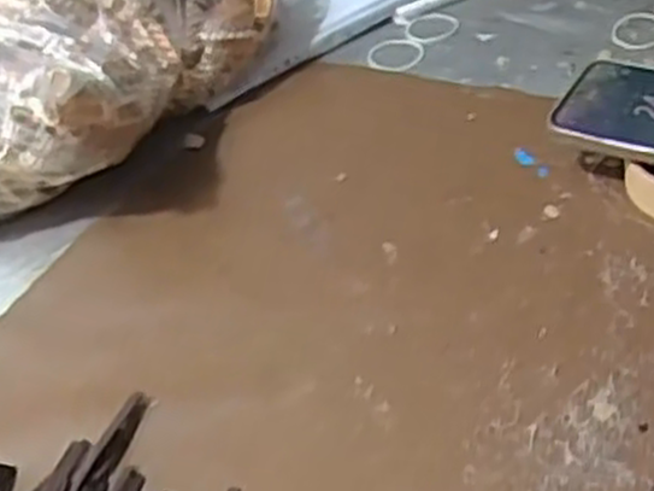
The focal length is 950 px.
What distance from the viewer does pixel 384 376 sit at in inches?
17.42

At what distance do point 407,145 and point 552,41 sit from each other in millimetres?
149

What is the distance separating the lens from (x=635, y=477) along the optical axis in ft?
1.207

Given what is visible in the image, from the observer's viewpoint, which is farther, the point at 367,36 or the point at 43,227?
the point at 367,36

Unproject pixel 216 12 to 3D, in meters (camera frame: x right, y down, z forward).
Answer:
(-0.072, -0.157, 0.665)

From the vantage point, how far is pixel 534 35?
0.657m

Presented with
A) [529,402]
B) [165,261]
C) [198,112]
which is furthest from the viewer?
[198,112]

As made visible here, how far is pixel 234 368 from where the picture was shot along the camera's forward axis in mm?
477

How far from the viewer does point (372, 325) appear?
474mm

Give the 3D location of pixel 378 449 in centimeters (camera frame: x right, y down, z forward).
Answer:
(2.3, 8.8, 41.1)

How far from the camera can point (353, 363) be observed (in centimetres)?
45.6

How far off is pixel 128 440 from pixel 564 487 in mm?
197

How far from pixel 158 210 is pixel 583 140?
0.839 ft

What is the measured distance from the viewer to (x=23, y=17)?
0.599 metres

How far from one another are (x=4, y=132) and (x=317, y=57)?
0.233 m

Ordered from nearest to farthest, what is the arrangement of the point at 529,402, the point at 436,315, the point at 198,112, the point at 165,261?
the point at 529,402, the point at 436,315, the point at 165,261, the point at 198,112

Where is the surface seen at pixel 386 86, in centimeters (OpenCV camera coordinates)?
(4.1, -10.9, 65.3)

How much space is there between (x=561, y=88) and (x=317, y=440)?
303 millimetres

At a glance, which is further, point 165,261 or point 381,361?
point 165,261

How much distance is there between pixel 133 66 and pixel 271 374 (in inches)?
8.66

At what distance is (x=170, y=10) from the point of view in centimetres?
64.8

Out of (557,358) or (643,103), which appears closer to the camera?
(557,358)

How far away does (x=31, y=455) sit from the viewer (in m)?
0.457
